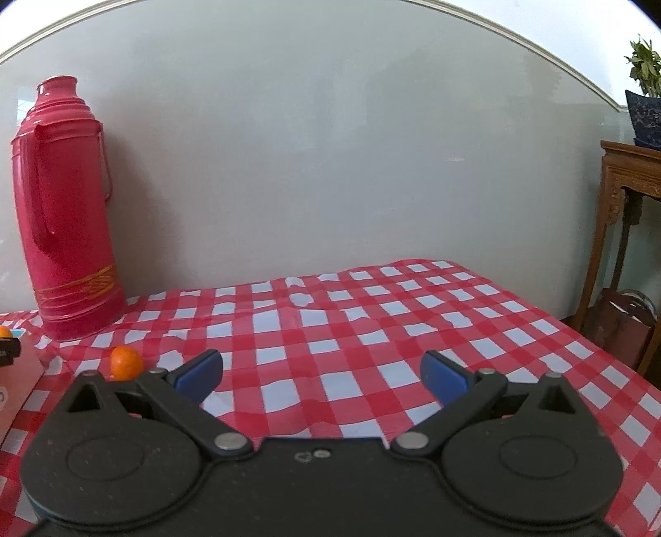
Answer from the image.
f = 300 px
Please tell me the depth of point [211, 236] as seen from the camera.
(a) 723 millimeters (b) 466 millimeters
b
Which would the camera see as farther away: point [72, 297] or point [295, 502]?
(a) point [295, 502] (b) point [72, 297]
b
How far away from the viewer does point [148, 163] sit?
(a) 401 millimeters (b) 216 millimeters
a
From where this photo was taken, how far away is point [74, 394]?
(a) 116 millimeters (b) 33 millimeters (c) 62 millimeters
c
